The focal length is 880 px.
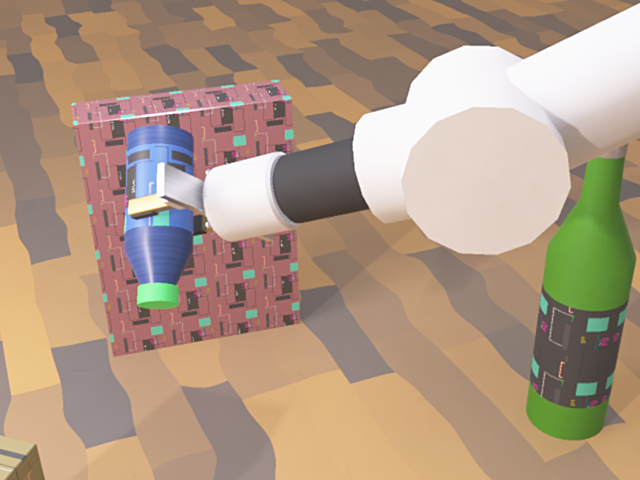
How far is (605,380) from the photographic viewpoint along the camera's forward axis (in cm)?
81.1

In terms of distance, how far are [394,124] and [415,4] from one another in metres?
1.663

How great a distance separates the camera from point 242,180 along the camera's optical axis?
60.8 cm

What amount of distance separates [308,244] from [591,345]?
466mm

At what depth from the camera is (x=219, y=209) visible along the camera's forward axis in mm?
616

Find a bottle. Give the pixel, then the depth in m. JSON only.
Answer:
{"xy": [583, 308], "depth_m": 0.765}

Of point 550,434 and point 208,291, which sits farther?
point 208,291

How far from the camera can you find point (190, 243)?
2.173ft

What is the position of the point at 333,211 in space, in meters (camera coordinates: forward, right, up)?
(0.592, 0.009, 0.019)

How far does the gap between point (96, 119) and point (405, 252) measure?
463 mm

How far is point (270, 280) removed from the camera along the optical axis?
0.969 meters

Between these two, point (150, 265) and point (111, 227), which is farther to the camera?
point (111, 227)

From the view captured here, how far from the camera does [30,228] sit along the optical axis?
1.212 meters

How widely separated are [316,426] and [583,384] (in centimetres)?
25.5

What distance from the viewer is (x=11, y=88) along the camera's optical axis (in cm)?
168.0

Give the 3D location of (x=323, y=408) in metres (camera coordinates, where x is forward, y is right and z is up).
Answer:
(0.885, 0.004, -0.169)

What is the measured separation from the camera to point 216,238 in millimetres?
925

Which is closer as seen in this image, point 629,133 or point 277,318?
point 629,133
